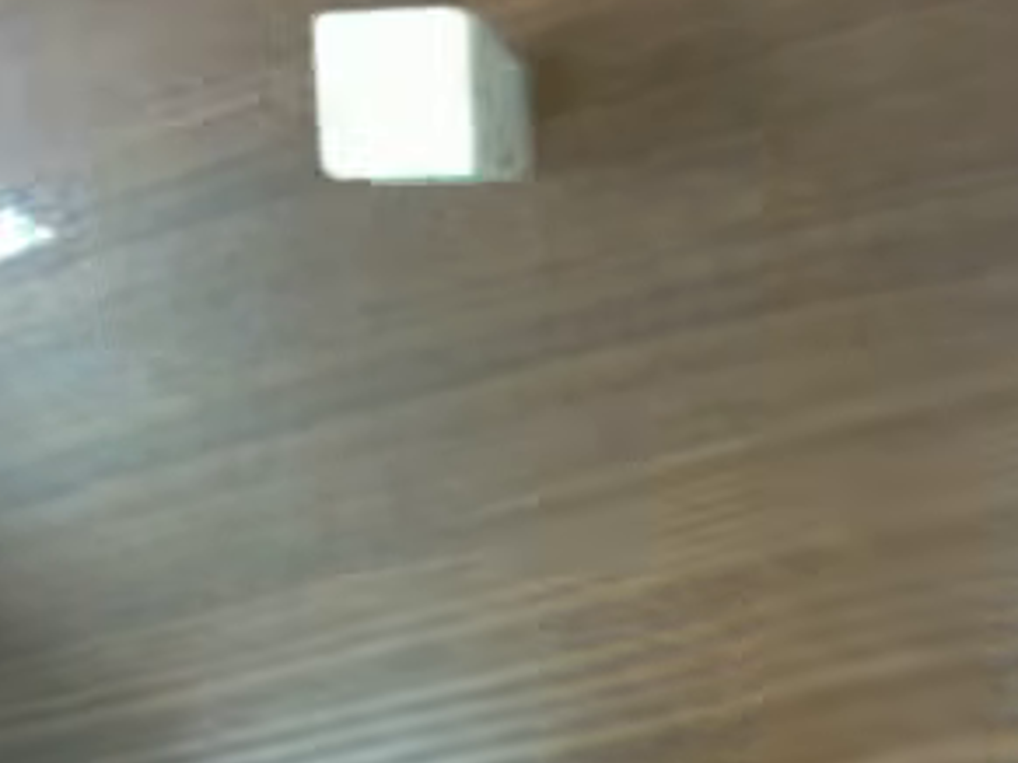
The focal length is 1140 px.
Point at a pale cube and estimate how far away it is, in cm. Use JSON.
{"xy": [418, 96], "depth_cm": 21.9}
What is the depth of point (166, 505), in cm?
35.0
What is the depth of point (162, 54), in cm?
31.1
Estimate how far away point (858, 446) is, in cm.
31.3
